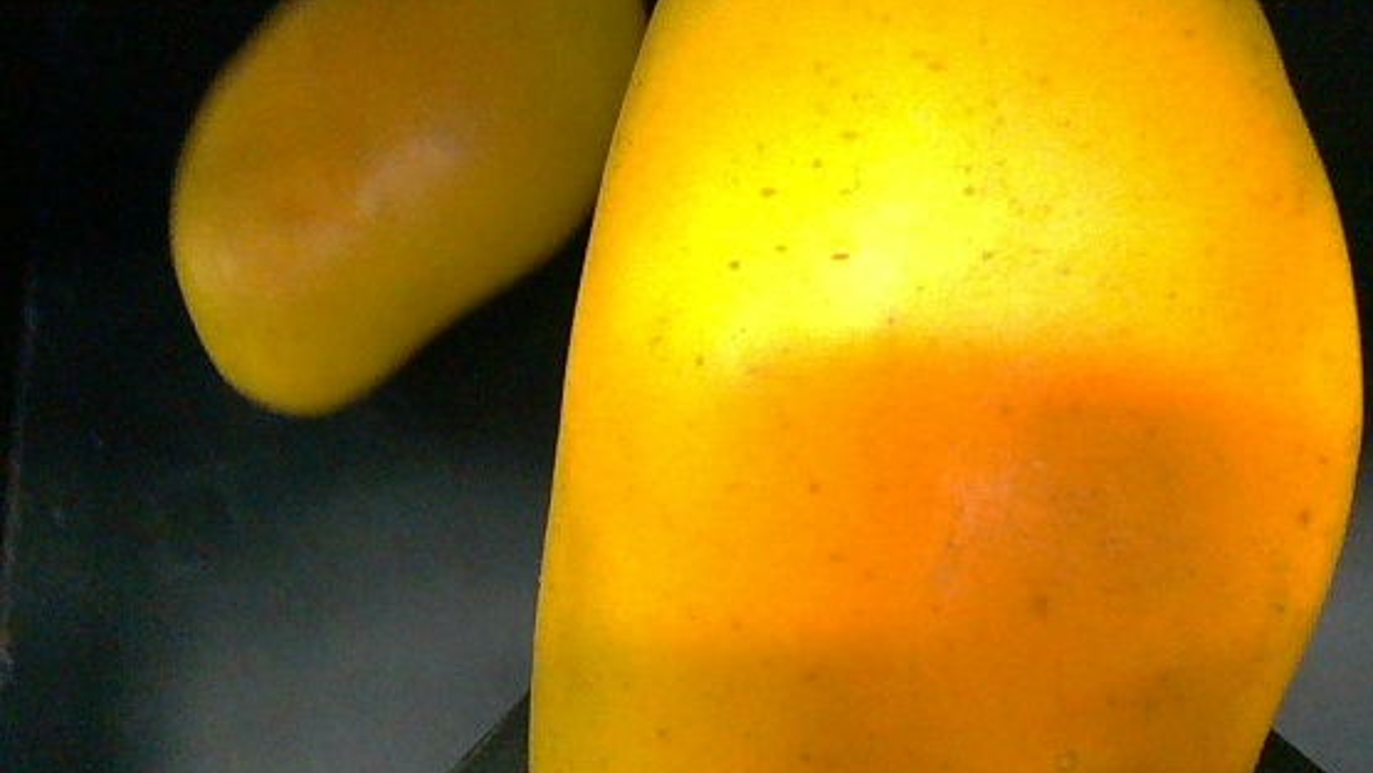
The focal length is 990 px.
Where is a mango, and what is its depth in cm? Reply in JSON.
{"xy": [939, 517], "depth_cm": 6.0}
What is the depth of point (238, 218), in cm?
16.0
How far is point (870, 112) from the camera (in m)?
0.06
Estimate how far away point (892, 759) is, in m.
0.06
